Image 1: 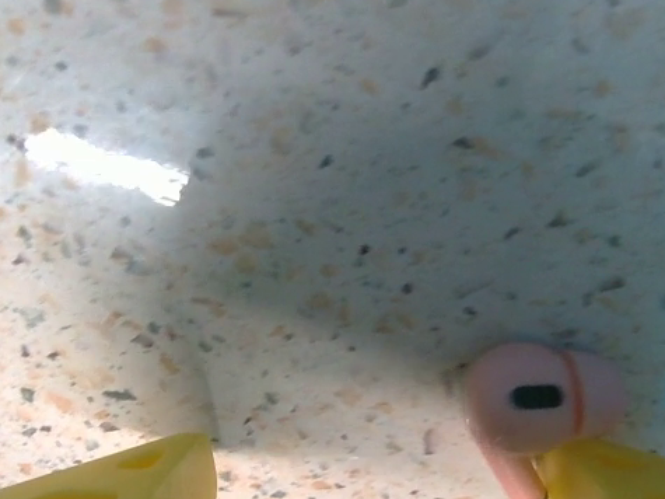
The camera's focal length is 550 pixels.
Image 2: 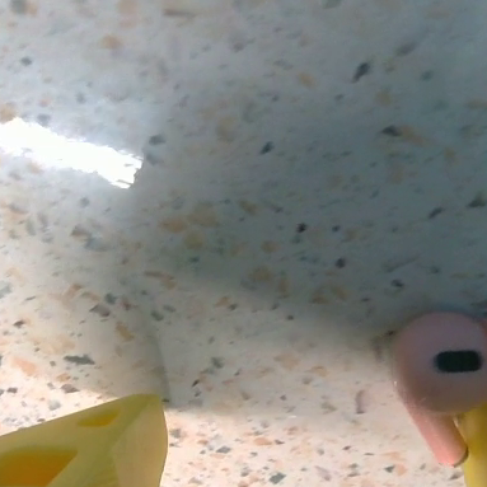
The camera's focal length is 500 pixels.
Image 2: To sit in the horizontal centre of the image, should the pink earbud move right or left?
Left.

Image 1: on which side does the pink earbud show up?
Right.

